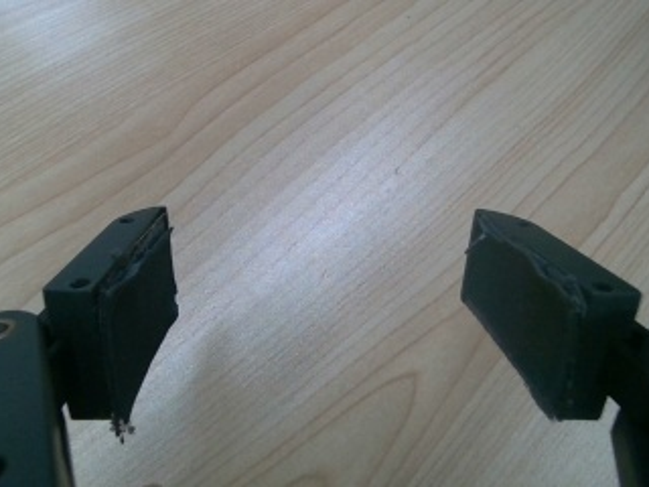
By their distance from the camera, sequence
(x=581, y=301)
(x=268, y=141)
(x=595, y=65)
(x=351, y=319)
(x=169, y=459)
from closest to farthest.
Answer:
(x=581, y=301) → (x=169, y=459) → (x=351, y=319) → (x=268, y=141) → (x=595, y=65)

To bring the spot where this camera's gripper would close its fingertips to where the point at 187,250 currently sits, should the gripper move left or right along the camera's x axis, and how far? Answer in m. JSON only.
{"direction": "left", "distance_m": 0.043}

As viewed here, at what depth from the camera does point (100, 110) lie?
0.541 ft

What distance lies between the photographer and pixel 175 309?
0.115 meters

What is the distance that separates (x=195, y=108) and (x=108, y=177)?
4.3 centimetres

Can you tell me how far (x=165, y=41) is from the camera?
0.597 ft

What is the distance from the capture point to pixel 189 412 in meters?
0.128

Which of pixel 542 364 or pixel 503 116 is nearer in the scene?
pixel 542 364

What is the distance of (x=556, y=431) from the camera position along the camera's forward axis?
0.138m

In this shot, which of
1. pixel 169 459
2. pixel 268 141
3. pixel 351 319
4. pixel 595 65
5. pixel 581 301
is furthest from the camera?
pixel 595 65

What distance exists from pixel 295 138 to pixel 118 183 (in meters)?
0.067

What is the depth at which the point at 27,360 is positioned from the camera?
0.062 metres

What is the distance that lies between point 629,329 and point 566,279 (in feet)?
0.039

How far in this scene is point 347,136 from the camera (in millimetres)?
172

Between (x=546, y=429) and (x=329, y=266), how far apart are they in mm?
82

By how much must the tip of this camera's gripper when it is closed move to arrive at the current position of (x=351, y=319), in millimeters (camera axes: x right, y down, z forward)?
(12, 29, 37)

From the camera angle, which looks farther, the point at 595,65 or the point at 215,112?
the point at 595,65

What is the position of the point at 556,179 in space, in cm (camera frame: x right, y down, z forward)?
(8.8, -2.4, 17.4)

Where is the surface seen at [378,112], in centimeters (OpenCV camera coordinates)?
(2.1, -5.2, 17.8)

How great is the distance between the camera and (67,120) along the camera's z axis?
162mm

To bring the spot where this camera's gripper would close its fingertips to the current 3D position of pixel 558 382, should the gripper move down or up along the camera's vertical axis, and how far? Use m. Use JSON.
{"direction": "down", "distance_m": 0.029}

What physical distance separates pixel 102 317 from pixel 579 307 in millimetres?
78

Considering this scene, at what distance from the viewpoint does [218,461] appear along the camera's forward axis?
4.87 inches

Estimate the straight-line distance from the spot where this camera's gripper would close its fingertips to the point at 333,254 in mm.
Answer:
46

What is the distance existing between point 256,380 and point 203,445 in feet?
0.077

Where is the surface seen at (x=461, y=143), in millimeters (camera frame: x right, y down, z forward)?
(53, -39, 176)
